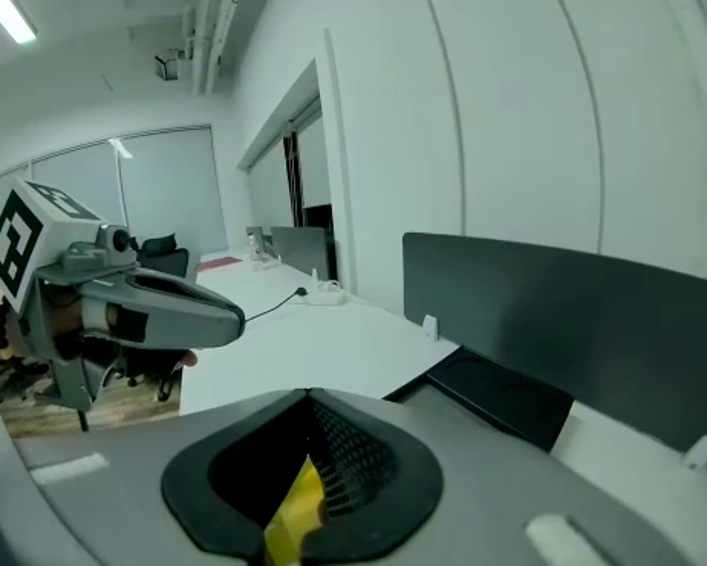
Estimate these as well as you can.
- Find which of point (117, 259) and point (115, 149) lies farther from the camera.
Options: point (115, 149) | point (117, 259)
- point (115, 149)
- Determine whether point (178, 149) is positioned at a distance of less than 100 cm from the camera.
Options: No | Yes
- No
- What is the distance between the camera and point (118, 198)?
Options: 112.4 cm | 168.1 cm | 251.4 cm
- 168.1 cm
- Camera-to-point (424, 72) range?
Options: 48.6 cm | 27.4 cm | 86.1 cm | 152.8 cm
- 48.6 cm
- camera to point (441, 188) longer than camera to point (458, 387)?
Options: Yes | No
- Yes
- How far is it from point (117, 259) over to point (115, 149)?
Options: 145.6 cm | 319.1 cm
- 319.1 cm
